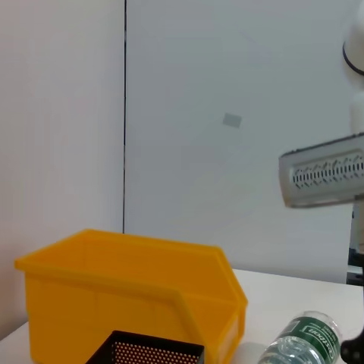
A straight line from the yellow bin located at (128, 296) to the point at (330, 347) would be 0.211m long.
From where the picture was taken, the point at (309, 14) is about 0.747m away.
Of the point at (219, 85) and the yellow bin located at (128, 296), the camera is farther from the point at (219, 85).
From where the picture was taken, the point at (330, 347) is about 0.475m away.
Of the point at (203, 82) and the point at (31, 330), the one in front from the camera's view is the point at (31, 330).
